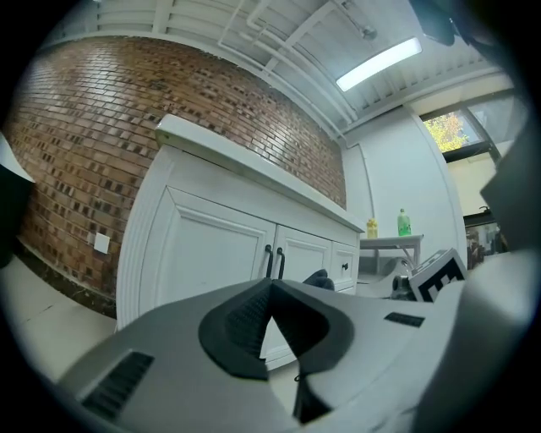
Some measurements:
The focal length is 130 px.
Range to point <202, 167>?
26.8 centimeters
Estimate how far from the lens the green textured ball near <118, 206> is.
not in frame
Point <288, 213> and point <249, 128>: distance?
95.2 centimeters
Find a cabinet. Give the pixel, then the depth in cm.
<220, 254>, 26.9 centimeters
